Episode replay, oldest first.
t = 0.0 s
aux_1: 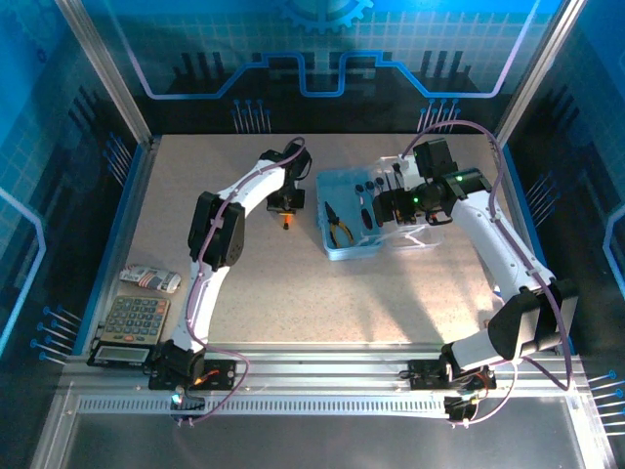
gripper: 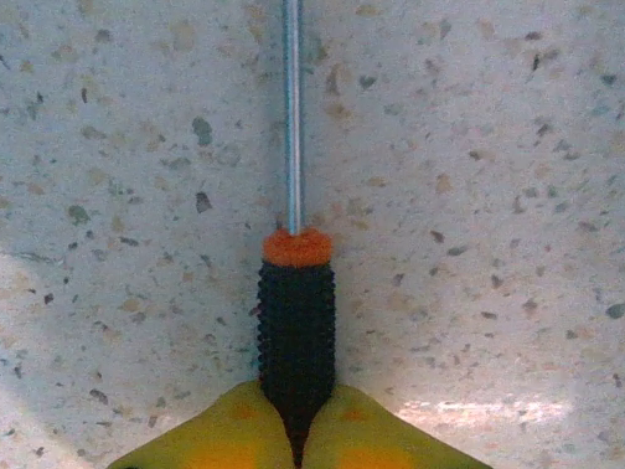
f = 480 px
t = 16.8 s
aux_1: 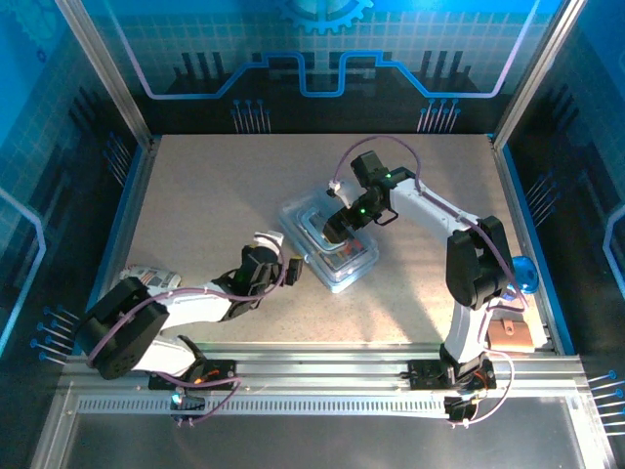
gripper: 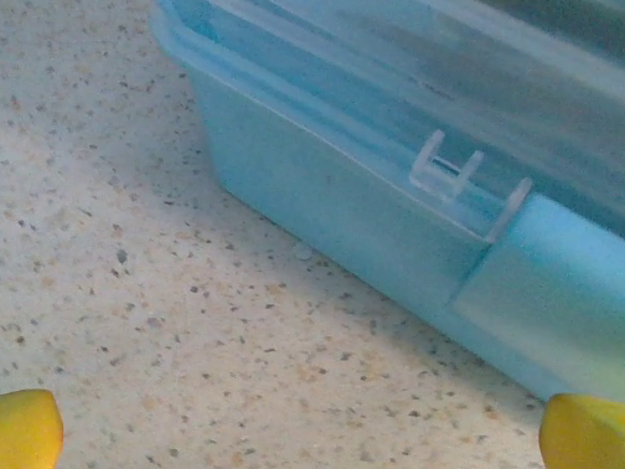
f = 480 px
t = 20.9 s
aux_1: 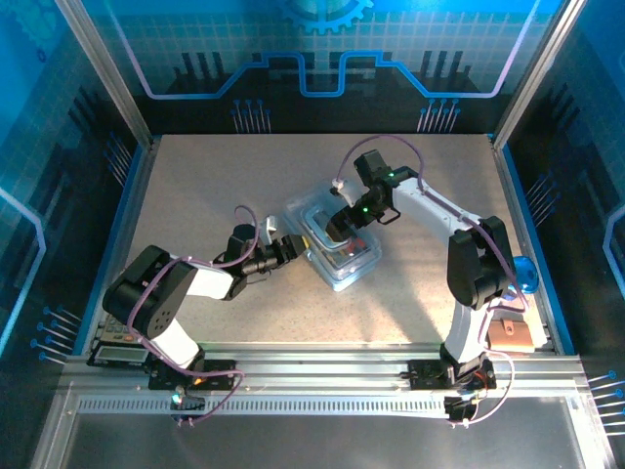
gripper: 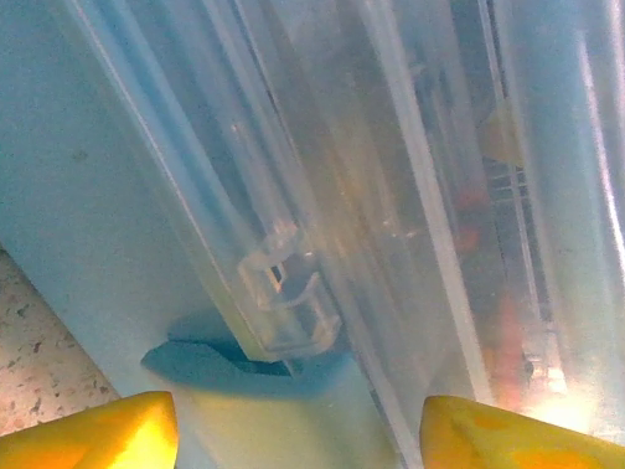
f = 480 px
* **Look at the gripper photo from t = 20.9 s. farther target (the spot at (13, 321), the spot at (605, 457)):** the spot at (13, 321)
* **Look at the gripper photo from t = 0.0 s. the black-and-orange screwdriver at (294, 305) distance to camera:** 8 cm
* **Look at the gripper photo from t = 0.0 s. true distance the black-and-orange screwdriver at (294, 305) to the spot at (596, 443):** 7 cm
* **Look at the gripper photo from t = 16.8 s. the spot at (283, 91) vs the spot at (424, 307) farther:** the spot at (424, 307)
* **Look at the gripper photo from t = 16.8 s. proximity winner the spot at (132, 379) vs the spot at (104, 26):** the spot at (132, 379)
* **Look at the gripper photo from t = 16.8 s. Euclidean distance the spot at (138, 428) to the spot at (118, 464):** 1 cm
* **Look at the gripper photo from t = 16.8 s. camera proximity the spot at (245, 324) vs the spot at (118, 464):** the spot at (118, 464)
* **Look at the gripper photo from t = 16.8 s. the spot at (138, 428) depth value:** 14 cm
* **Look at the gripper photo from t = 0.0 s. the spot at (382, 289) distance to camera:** 9 cm
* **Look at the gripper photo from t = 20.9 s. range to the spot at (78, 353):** 13 cm
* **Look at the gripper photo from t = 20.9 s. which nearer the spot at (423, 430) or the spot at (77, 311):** the spot at (423, 430)
